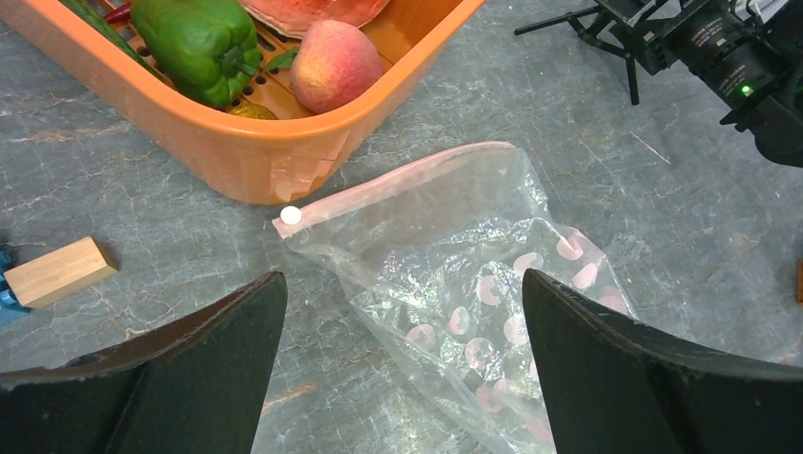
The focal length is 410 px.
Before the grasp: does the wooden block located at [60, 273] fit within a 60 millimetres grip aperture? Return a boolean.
True
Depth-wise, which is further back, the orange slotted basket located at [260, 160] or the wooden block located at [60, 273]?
The wooden block
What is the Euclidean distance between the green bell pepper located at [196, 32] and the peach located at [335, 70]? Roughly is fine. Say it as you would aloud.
Ninety-five millimetres
